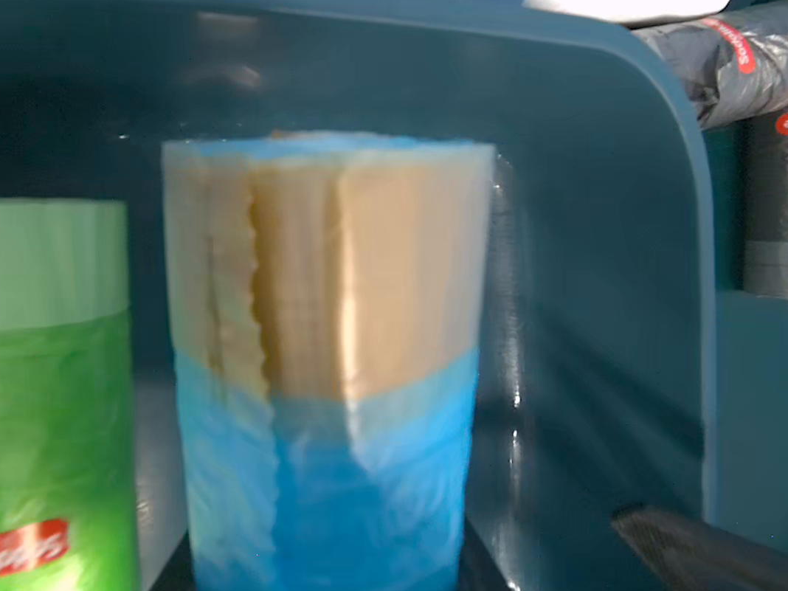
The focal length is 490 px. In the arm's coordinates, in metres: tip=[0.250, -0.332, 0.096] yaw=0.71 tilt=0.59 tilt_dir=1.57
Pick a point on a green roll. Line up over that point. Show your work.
Green roll: at (28, 407)
Where the gripper would land: (226, 378)
Offset right in the picture ≈ -0.053 m
Offset up in the picture ≈ 0.014 m, after correcting for the viewing angle (in raw pixels, the point is below the landing spot)
Picture right, in the arm's axes = (cos(yaw), sin(yaw)) = (cos(0.71), sin(0.71)) = (0.758, 0.652)
Picture up, in the arm's axes = (-sin(yaw), cos(yaw)) = (-0.652, 0.758)
Move = offset right × picture right + offset up × picture up = -0.053 × (0.758, 0.652) + 0.014 × (-0.652, 0.758) = (-0.049, -0.024) m
Target = tip + move = (0.250, -0.332) + (-0.049, -0.024) = (0.201, -0.356) m
Length of the move = √((-0.049)² + (-0.024)²) = 0.055 m
Lined up before the move (within 0.02 m)? 0.055 ≥ 0.02, so no
